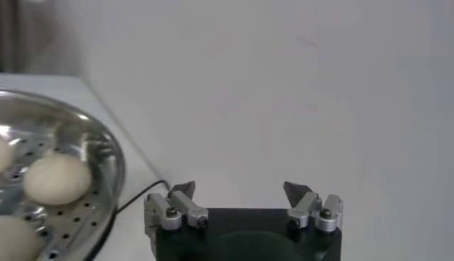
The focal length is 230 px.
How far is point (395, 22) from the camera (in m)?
0.270
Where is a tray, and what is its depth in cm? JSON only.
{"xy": [91, 152], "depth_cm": 37.0}
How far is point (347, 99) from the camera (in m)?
0.313
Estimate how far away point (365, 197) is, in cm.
31.6
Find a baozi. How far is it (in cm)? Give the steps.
Location: (57, 176)
Opposite edges: (55, 205), (60, 153)
Apparent span = sqrt((60 - 55)^2 + (205 - 153)^2) = 52 px
Real span ≈ 6.7 cm
Depth = focal length * real span / apparent span = 230 * 6.7 / 52 = 29.6 cm
